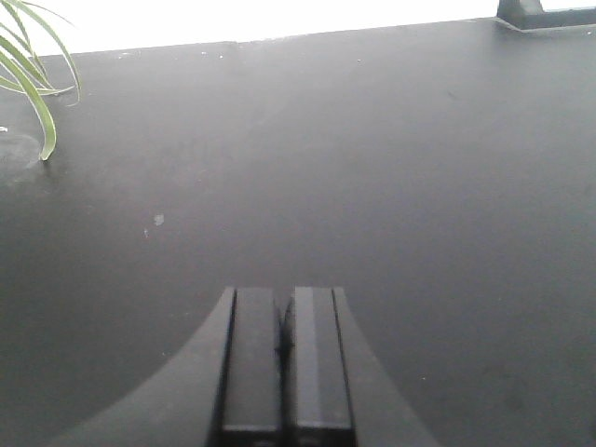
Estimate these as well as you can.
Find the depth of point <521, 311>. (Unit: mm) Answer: ~274 mm
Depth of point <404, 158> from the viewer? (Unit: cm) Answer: ~43.2 cm
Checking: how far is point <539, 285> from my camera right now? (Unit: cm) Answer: ~29.0 cm
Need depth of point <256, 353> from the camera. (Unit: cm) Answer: ~9.1 cm
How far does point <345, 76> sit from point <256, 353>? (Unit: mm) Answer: ~578 mm
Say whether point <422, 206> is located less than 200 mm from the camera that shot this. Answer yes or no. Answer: No
